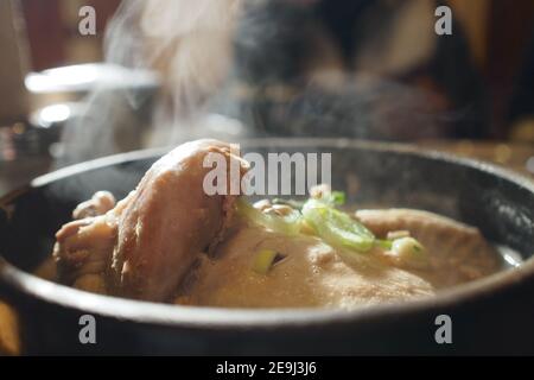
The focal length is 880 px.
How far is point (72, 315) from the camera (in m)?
0.199
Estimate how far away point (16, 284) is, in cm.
21.0
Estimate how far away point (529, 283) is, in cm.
20.5
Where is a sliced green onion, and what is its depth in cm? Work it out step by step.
Position in the image: (337, 226)
Opposite edges: (304, 207), (372, 246)
Apparent size = sqrt((372 - 304)^2 + (246 - 207)^2) = 78 px
True size: about 2.4 cm
Depth = focal length * true size / apparent size = 880 * 2.4 / 78 = 27.1 cm
